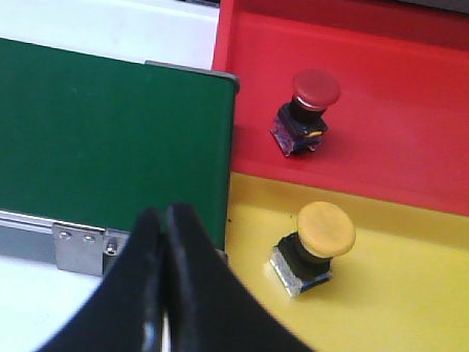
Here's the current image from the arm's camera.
- If the yellow tray at pixel (x=410, y=301) were slid straight up to the top edge of the photo, would it still be in the left half?
- No
- Rotating the image by a full turn, which half holds the yellow button at pixel (x=327, y=233), left or right?
- Right
- In normalised coordinates running from -1 at the right edge to +1 at the left edge, is the yellow button at pixel (x=327, y=233)'s horizontal coordinate positive or negative?
- Negative
